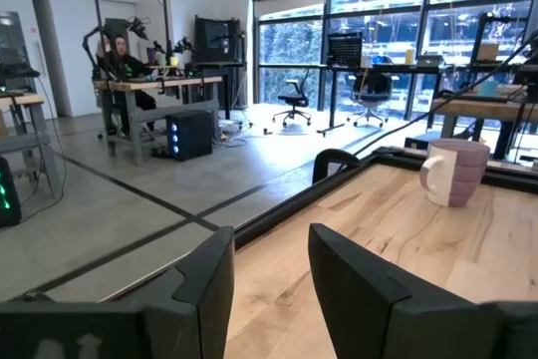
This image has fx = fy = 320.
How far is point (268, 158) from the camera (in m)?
3.382
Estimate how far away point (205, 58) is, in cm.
359.0
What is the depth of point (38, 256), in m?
1.870
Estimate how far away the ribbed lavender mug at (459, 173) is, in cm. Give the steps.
Real size: about 9.1 cm
Edges: (425, 161), (479, 181)
Apparent size = sqrt((479 - 425)^2 + (181 - 161)^2) = 58 px
Distance = focal length * real size / apparent size = 320 * 9.1 / 58 = 50.2 cm
